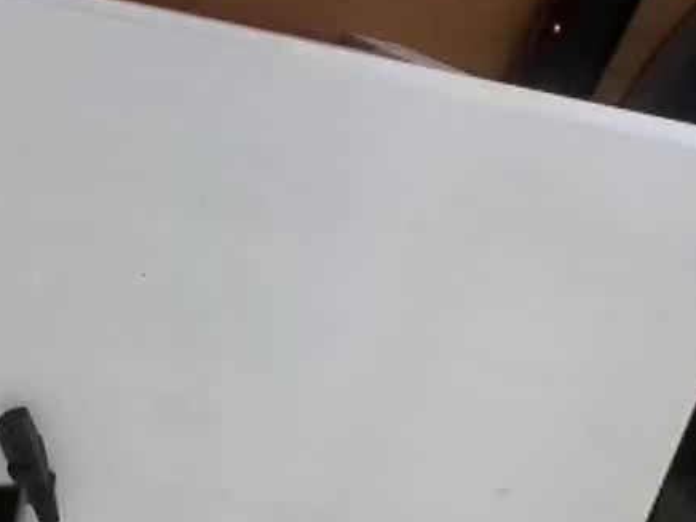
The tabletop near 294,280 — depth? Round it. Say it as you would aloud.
fifty-five centimetres
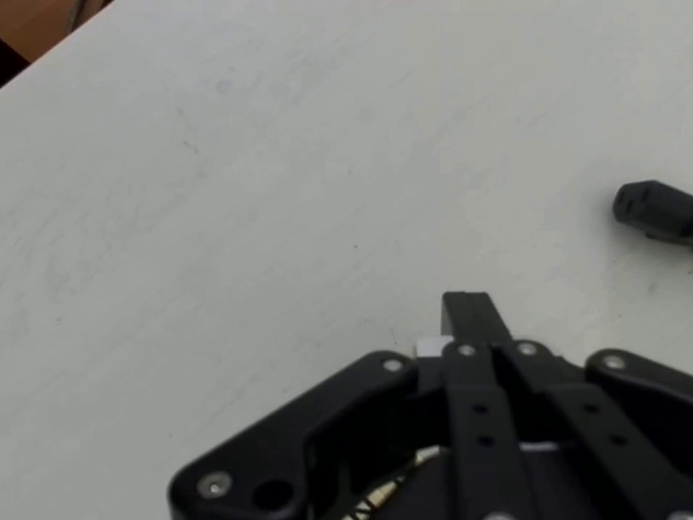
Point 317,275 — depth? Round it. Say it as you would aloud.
twenty centimetres
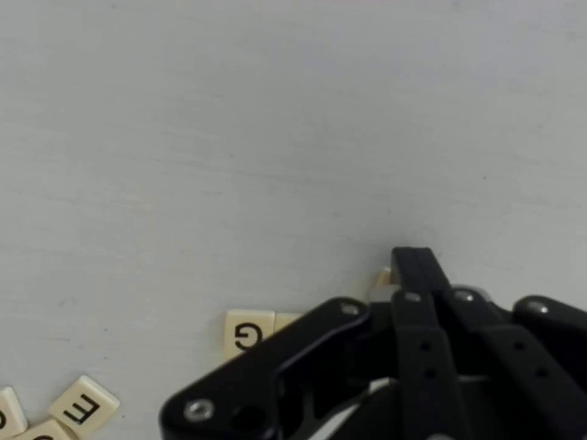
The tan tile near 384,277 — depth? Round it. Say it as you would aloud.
seventeen centimetres
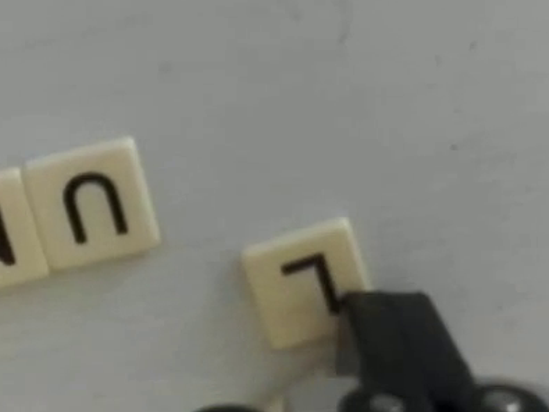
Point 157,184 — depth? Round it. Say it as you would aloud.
seventeen centimetres
